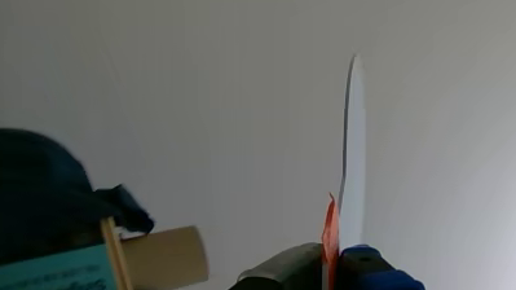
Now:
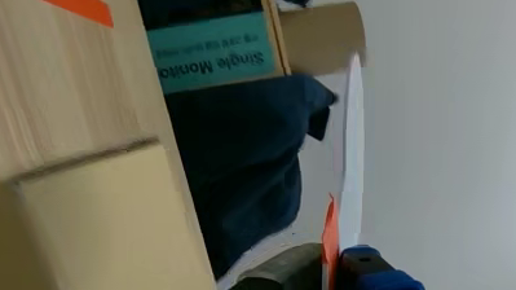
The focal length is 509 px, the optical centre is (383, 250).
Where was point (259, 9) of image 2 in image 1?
[100, 242]
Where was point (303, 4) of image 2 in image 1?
[146, 232]
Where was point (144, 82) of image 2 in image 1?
out of view
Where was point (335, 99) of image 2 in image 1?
out of view
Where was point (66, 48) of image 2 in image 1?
out of view
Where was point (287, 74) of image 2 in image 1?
out of view
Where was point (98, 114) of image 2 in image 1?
out of view
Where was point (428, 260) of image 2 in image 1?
out of view
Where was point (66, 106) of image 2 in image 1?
out of view
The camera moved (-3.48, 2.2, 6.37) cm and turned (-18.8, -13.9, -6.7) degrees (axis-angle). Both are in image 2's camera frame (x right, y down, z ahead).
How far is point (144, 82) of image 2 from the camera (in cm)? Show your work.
In image 1: out of view, so can't triangulate
Depth by eye ≈ 45.1 cm
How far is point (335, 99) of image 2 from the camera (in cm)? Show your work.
In image 1: out of view, so can't triangulate
Depth by eye ≈ 72.5 cm
